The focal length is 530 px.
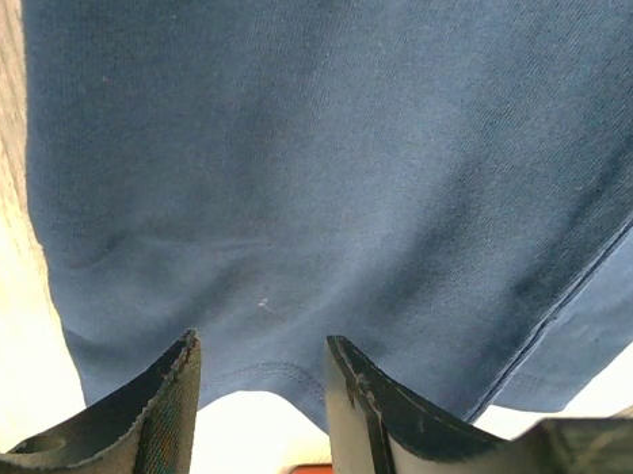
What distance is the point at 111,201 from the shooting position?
0.358ft

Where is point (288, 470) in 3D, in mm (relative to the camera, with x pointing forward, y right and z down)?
(354, -19, 160)

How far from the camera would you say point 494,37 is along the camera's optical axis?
111 millimetres

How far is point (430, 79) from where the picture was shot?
117 mm

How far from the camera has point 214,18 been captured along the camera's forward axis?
0.307ft

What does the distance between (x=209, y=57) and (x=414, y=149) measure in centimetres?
5.7

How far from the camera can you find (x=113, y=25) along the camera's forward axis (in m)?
0.080

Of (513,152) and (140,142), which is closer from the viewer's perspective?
(140,142)

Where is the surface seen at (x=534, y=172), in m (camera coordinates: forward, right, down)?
(0.131, 0.052, -0.015)

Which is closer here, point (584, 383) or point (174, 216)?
point (174, 216)

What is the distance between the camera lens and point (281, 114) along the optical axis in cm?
11.7

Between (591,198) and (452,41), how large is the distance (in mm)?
50

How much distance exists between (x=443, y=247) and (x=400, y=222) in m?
0.014

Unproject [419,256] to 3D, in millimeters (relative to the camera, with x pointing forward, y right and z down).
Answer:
(157, 30, 6)

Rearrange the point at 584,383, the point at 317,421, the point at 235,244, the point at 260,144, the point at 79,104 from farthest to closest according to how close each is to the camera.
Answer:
1. the point at 584,383
2. the point at 317,421
3. the point at 235,244
4. the point at 260,144
5. the point at 79,104

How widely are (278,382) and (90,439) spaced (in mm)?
146

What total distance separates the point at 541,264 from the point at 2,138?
0.445ft

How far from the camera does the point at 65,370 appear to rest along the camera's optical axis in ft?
0.680

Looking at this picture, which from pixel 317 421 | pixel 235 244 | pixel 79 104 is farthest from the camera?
pixel 317 421

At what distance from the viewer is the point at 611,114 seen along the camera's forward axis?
118mm

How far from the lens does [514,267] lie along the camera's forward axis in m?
0.145

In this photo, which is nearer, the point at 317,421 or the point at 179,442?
the point at 179,442
